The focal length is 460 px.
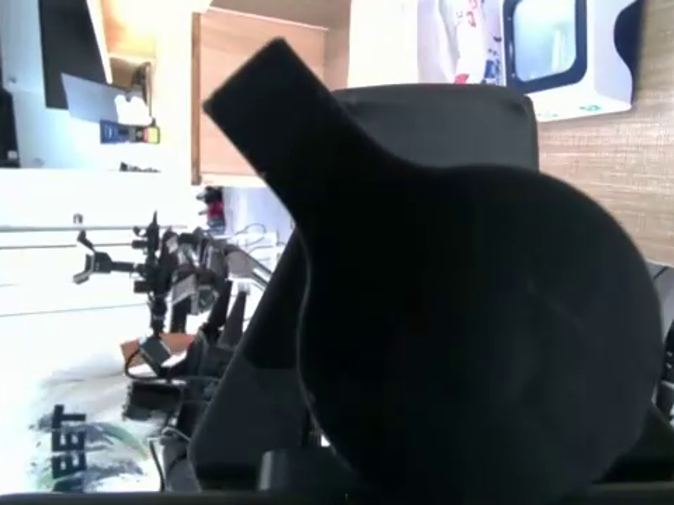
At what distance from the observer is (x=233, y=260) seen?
6.456 feet

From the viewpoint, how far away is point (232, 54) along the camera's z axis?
0.85m

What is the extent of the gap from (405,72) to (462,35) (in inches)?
5.91

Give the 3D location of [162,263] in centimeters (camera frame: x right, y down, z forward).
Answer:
(-65.1, 3.8, 174.6)

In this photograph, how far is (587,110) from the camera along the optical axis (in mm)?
370

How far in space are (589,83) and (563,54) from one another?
3.1 centimetres

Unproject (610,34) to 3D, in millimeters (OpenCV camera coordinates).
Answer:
(210, -168, 338)

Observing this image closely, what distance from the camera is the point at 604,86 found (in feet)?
1.12

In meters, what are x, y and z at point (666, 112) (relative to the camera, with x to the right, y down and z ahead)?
(0.251, -0.106, 0.333)

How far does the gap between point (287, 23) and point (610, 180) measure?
694 mm

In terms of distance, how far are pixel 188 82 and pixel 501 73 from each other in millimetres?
634

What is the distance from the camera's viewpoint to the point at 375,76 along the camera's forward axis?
0.58 metres

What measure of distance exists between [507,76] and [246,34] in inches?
23.76

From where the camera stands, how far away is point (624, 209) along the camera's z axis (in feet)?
1.19

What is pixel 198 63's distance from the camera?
0.84m

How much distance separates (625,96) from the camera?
350 mm

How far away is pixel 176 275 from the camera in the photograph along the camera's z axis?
1711 millimetres

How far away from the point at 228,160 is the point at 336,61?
283 millimetres
